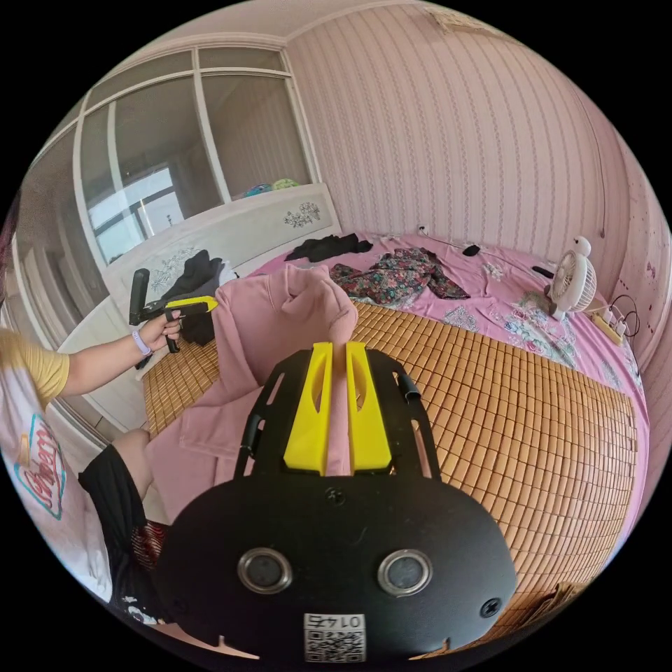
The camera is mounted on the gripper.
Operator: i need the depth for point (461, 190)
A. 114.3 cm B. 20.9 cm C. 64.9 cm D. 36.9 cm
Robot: A.
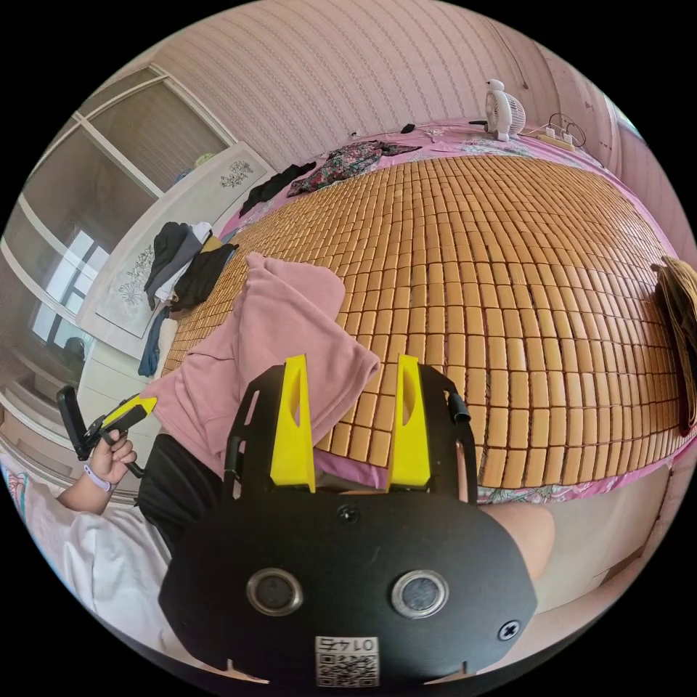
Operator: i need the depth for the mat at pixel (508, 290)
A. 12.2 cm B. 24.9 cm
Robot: B.
